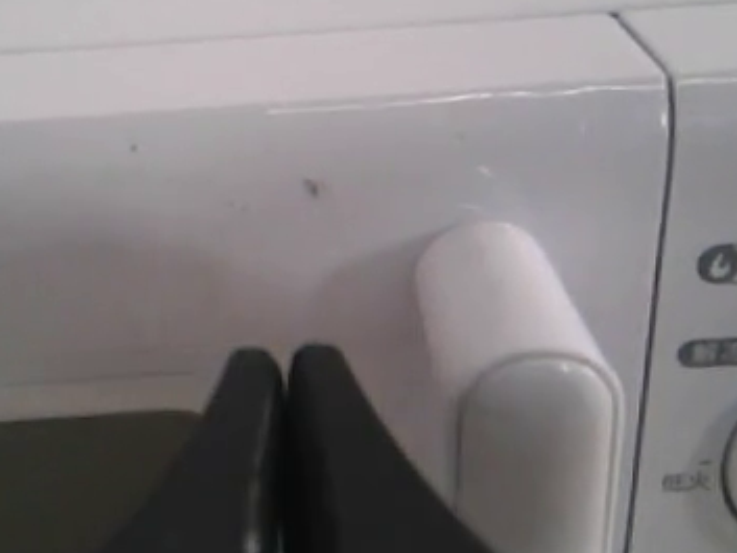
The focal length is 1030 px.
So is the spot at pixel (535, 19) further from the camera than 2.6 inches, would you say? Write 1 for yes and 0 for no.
1

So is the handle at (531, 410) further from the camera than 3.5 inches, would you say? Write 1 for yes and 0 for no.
1

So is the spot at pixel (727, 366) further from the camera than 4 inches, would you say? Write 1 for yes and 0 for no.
1

